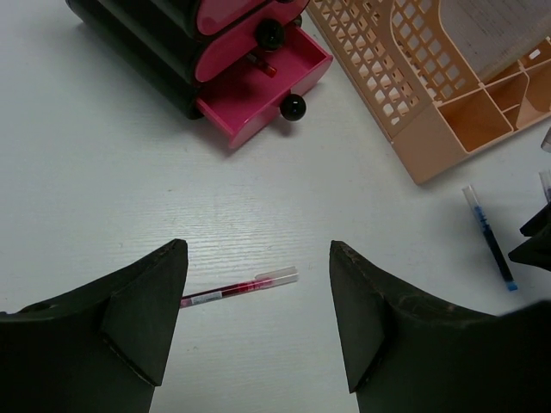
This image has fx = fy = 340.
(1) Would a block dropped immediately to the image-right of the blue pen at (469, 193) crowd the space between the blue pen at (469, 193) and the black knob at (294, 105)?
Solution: no
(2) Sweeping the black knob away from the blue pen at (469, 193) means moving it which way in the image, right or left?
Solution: left
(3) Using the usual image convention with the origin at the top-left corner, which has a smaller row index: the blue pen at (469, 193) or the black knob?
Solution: the black knob
